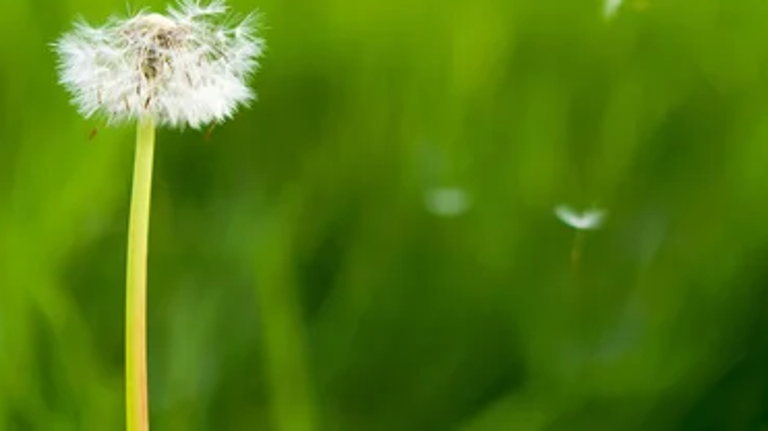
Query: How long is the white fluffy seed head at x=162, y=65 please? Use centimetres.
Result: About 4.0 centimetres
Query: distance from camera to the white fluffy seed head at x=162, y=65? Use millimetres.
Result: About 484 millimetres
